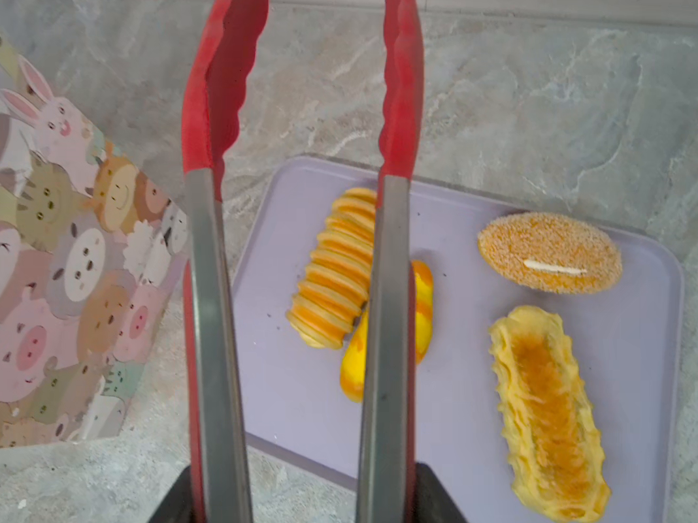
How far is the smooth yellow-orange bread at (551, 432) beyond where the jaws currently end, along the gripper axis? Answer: ~16.4 cm
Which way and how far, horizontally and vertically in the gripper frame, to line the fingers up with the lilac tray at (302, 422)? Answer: 0.3 cm right, 22.3 cm down
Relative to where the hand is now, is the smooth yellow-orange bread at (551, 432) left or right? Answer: right
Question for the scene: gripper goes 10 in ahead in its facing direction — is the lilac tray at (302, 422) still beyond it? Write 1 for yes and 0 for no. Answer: 0
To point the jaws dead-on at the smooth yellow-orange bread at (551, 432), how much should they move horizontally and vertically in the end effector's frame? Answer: 18.4 cm right, 17.4 cm down
